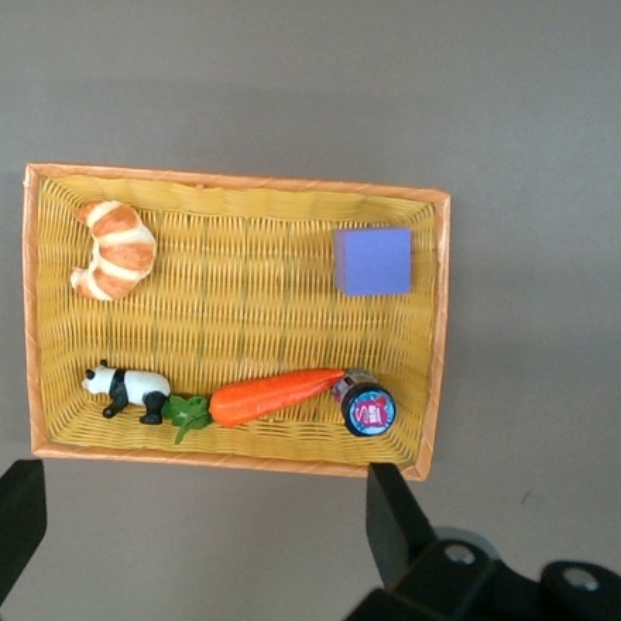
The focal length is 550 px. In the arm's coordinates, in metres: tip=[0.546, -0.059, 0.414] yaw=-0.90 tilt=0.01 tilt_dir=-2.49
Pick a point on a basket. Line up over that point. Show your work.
Basket: at (240, 302)
Going straight down, the gripper lands at: (231, 308)
Error right in the image: about 0.009 m
Error up in the image: about 0.005 m
Image right, in the arm's axes = (cos(yaw), sin(yaw)) = (cos(-0.90), sin(-0.90)) = (0.622, -0.783)
Image up, in the arm's axes = (-sin(yaw), cos(yaw)) = (0.783, 0.622)
Move = error right * image right + error up * image up = 0.009 * (0.622, -0.783) + 0.005 * (0.783, 0.622) = (0.010, -0.004) m
New position = tip + move = (0.546, -0.059) + (0.010, -0.004) = (0.556, -0.063) m
Length of the move = sqrt(0.010^2 + (-0.004)^2) = 0.011 m
Lined up to begin with (within 0.02 m)? 0.011 < 0.02, so yes
